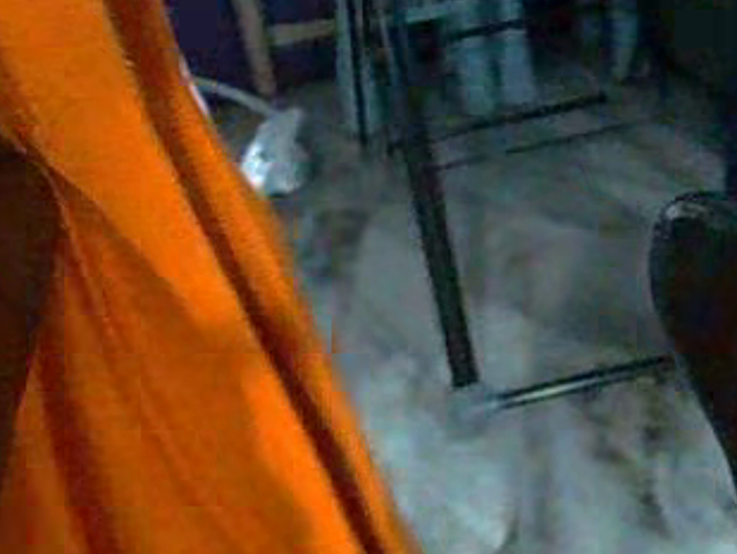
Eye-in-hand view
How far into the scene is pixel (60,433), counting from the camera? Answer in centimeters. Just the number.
11.0
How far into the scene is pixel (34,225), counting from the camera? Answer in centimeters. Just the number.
9.0
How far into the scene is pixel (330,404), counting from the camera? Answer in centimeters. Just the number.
10.8
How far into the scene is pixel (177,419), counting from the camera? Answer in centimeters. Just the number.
10.7
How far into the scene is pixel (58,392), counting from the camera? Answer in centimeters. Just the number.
10.8
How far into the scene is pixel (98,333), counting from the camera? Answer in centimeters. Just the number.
10.4
